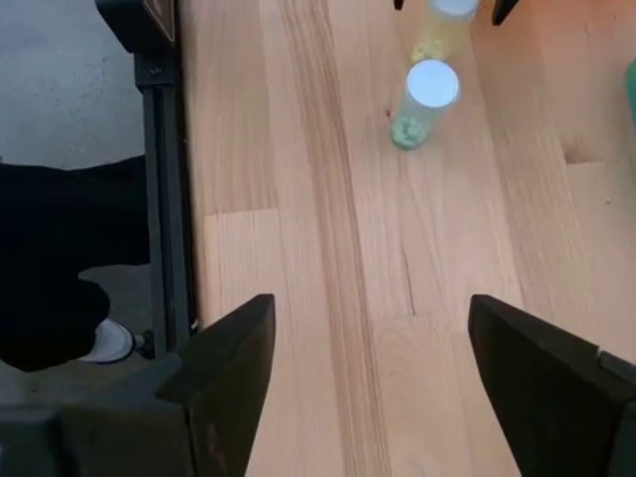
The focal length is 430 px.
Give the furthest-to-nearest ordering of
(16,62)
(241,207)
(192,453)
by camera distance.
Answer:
(16,62) → (241,207) → (192,453)

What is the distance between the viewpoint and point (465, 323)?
255 millimetres

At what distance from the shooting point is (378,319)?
25.6 cm

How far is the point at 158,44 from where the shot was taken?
0.888ft

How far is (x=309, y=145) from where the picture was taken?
0.907ft

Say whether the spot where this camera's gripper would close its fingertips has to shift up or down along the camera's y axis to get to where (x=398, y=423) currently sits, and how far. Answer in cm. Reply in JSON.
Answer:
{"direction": "down", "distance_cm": 8.9}

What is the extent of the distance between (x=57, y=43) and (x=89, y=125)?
249 millimetres

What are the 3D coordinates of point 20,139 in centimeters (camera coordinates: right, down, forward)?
(-74.0, -24.6, 110.2)

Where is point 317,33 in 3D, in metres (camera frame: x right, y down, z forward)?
(0.000, -0.139, 0.291)

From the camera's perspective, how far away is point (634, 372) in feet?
0.210

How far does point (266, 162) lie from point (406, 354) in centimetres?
14.7

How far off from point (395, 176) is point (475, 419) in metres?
0.154

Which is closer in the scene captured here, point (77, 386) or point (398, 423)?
point (398, 423)

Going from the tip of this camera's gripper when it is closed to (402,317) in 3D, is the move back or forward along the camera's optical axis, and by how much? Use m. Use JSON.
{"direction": "forward", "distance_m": 0.148}

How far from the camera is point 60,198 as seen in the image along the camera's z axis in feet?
1.750

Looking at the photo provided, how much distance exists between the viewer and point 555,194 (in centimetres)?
26.9

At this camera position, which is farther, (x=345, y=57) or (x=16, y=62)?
(x=16, y=62)

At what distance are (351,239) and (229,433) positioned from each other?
7.87 inches

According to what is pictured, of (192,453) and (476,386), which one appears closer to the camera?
(192,453)

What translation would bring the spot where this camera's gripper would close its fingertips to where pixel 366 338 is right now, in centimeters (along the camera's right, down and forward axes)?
(1.3, 4.1, 14.6)

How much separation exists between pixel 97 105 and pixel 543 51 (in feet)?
3.645

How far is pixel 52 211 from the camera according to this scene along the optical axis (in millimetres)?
524

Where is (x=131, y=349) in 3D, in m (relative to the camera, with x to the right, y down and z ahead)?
(-0.383, 0.229, 0.904)

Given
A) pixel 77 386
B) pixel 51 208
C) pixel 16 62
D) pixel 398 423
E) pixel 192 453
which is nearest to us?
pixel 192 453

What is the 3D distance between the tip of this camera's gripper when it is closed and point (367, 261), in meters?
0.155

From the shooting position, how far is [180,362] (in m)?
0.068

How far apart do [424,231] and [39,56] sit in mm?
1263
